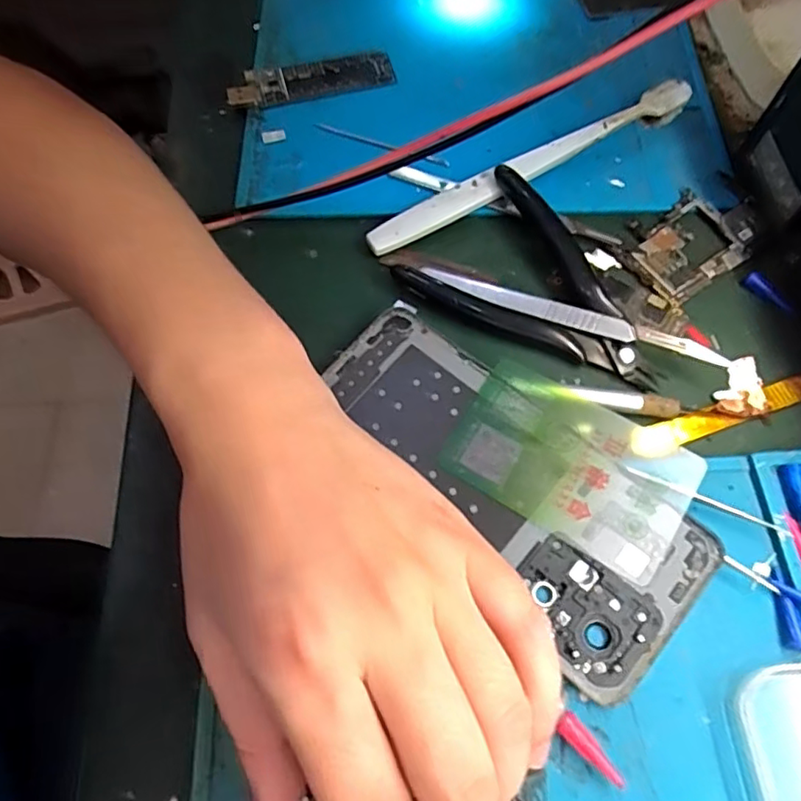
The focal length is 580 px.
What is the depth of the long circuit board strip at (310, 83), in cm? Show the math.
Opposite edges: (226, 94), (392, 68)
Actual span across the view ≈ 9.2 cm
Apparent span = √((392 − 226)² + (94 − 68)²) = 168 px
Distance = focal length × actual span ÷ apparent span = 580 × 9.2 ÷ 168 = 31.8 cm
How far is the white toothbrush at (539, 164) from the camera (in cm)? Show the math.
Opposite edges: (369, 249), (691, 89)
Actual span across the view ≈ 17.5 cm
Apparent span = √((691 − 369)² + (249 − 89)²) = 360 px
Distance = focal length × actual span ÷ apparent span = 580 × 17.5 ÷ 360 = 28.2 cm
